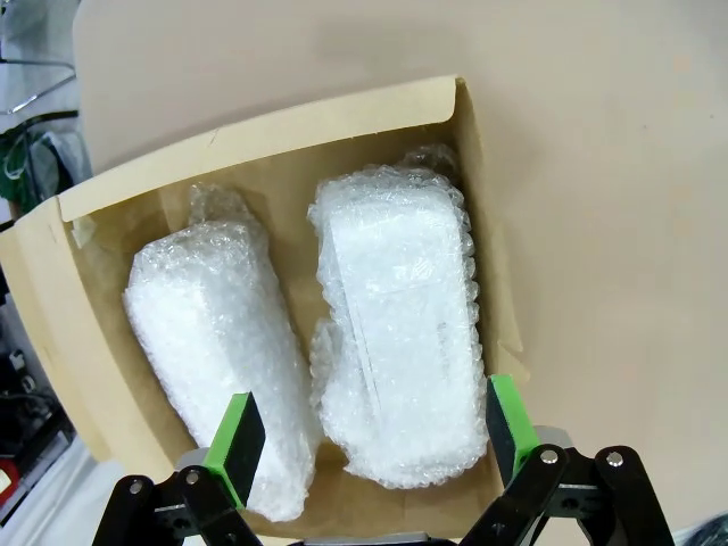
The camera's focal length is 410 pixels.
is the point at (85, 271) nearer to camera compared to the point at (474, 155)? Nope
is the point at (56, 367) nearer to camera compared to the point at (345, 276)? Nope
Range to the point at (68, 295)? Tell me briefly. The point at (68, 295) lies at roughly 18.1cm from the camera.
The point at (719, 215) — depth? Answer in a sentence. The estimated depth of the point at (719, 215) from the camera is 19.5cm.
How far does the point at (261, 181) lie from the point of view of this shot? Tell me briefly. The camera depth at the point at (261, 181) is 22.5cm.
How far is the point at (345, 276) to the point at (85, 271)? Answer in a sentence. The point at (345, 276) and the point at (85, 271) sit about 13.1cm from each other.
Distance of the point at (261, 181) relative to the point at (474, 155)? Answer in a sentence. Going straight from the point at (474, 155) to the point at (261, 181) covers 13.2cm.
